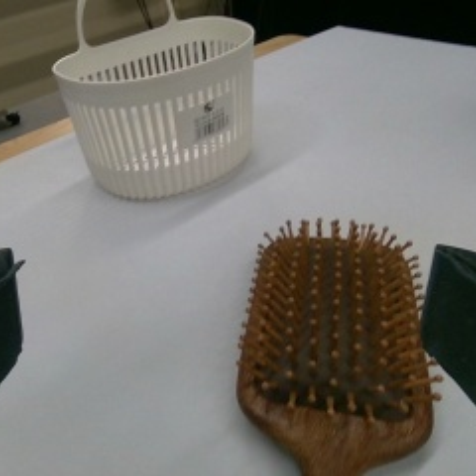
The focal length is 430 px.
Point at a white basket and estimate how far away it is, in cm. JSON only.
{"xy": [157, 84], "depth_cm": 28.4}
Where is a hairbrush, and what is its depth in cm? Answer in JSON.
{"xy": [334, 383], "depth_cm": 17.2}
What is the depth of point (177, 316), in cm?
25.4
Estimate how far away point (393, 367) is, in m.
0.183
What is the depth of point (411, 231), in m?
0.281
